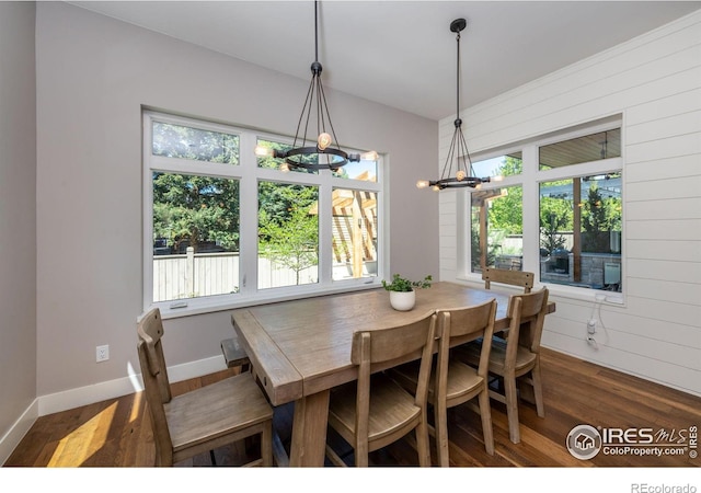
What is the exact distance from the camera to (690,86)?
225 centimetres

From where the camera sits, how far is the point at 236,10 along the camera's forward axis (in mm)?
2201

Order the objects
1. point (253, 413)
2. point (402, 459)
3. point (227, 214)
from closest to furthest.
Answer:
point (253, 413) → point (402, 459) → point (227, 214)

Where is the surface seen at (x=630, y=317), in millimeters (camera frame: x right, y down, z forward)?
(2528, 638, 2594)

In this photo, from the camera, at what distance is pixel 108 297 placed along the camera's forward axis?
2260 millimetres

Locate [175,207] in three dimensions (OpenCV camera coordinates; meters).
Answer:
(-1.60, -0.36, 2.63)

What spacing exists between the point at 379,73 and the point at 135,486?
11.7 ft

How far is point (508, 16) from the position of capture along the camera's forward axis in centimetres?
228

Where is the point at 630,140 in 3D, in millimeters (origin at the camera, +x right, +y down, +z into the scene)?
(2500, -944, 2564)

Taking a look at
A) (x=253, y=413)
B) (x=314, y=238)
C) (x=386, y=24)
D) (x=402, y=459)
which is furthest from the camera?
(x=314, y=238)

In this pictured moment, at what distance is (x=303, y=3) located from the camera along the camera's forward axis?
214 cm

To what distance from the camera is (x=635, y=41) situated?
252 cm

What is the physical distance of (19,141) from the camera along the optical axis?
6.05 ft

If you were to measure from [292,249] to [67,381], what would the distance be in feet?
6.79

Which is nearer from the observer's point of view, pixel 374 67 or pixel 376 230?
pixel 374 67

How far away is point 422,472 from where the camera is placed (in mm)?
1145

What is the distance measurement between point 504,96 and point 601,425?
11.1ft

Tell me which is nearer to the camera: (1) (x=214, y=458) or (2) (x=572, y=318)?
(1) (x=214, y=458)

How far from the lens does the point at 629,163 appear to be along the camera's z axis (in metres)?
2.58

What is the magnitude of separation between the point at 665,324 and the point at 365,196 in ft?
10.2

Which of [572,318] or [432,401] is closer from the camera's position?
[432,401]

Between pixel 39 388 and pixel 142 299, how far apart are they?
82 cm

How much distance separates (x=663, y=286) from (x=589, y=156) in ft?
4.57
